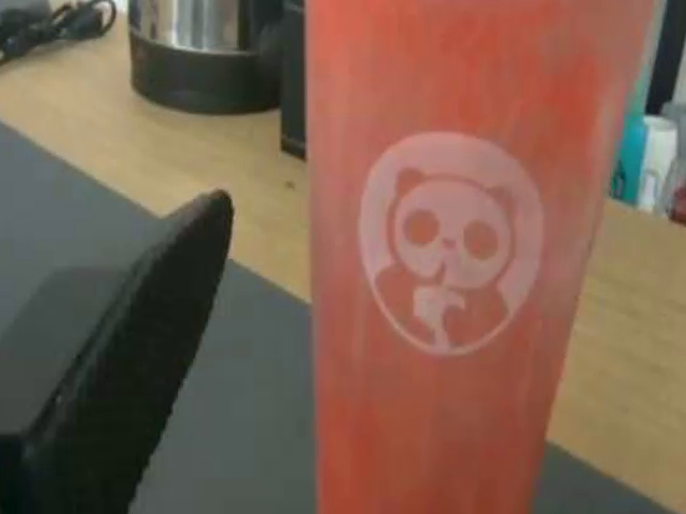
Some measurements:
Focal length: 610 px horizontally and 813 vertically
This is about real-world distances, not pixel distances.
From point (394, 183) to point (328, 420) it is 5.8 centimetres.
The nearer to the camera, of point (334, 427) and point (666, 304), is point (334, 427).
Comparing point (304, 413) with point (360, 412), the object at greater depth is point (304, 413).
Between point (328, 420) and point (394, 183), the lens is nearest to point (394, 183).
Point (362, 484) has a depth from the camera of 14.9 centimetres.
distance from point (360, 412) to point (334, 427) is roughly 1.3 centimetres
